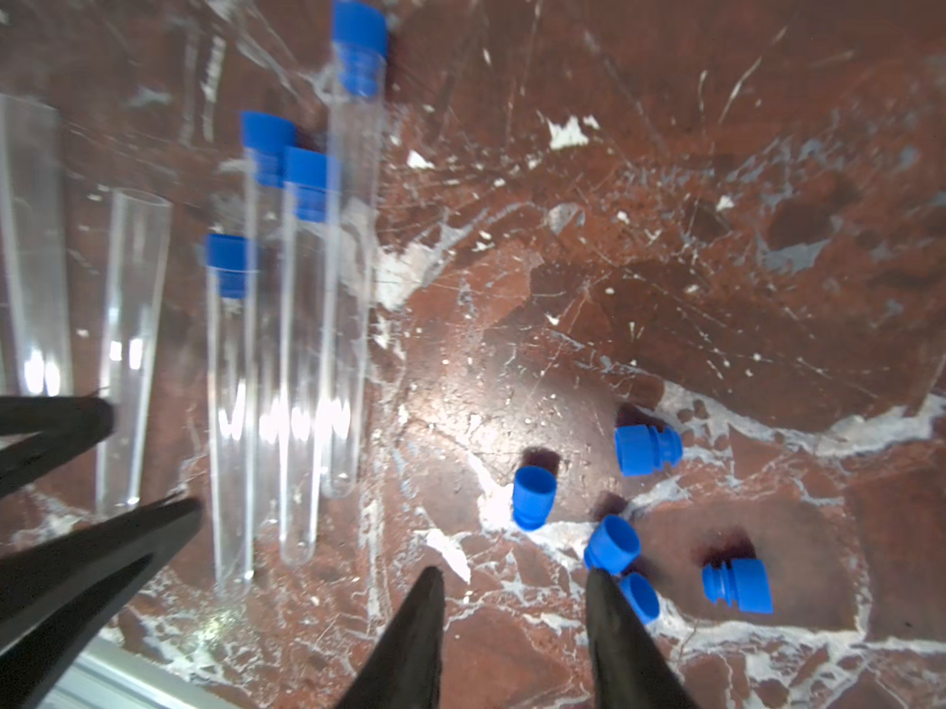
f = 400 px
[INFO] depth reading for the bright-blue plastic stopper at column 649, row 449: 0.130 m.
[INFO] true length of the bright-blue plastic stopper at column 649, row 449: 0.021 m.
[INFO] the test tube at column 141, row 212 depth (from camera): 0.158 m.
